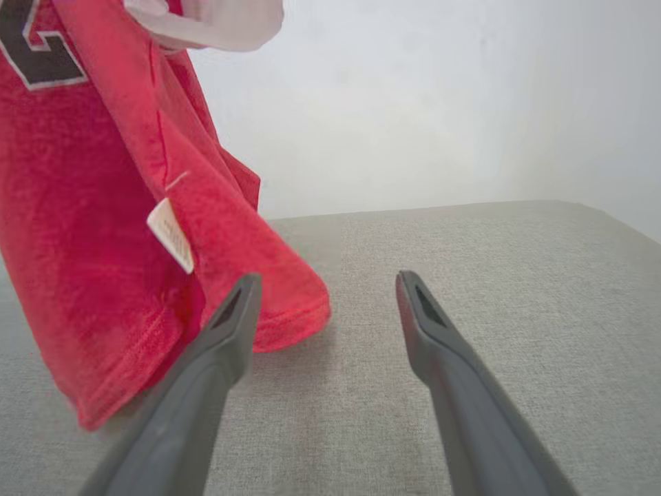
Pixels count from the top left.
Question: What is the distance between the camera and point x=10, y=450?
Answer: 197 millimeters

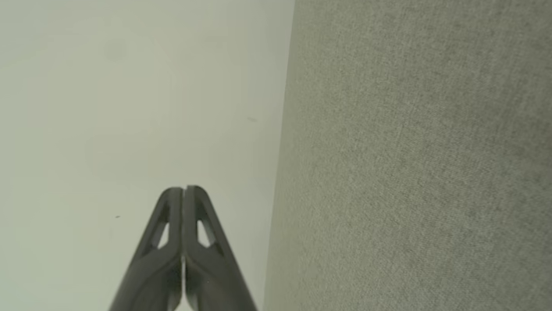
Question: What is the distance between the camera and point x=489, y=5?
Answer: 186 millimeters

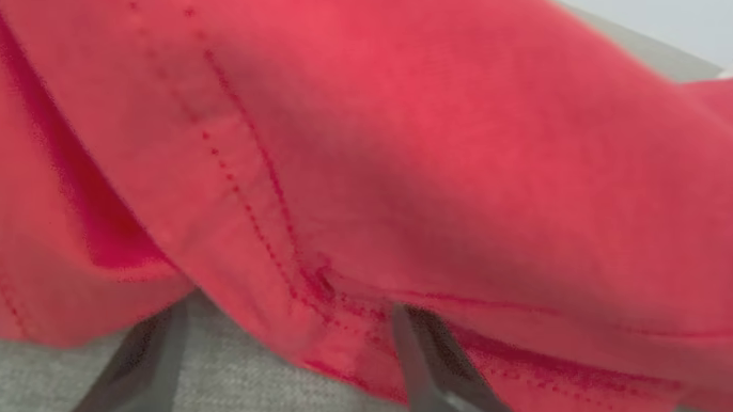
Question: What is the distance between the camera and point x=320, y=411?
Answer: 96 millimeters

